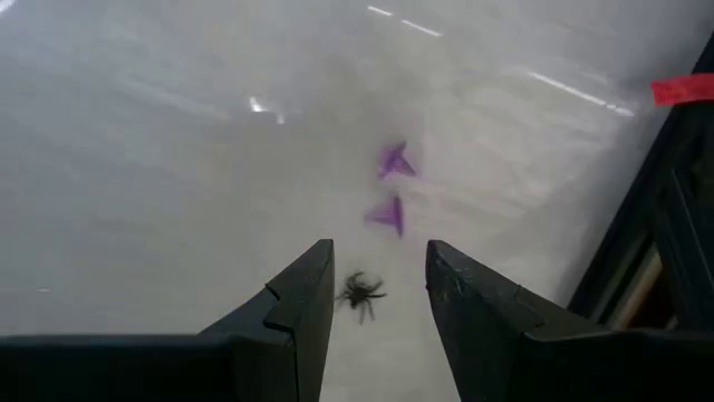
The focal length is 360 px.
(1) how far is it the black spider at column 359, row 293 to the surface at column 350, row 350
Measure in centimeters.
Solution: Approx. 4.2 cm
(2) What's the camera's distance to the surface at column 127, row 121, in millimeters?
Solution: Approx. 182 mm
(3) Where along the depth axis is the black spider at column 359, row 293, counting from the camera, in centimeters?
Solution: Approx. 22.3 cm
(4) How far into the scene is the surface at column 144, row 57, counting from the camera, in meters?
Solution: Approx. 0.174 m
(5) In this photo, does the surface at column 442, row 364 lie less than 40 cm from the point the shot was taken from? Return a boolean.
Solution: True
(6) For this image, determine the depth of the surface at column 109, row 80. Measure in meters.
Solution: Approx. 0.176 m
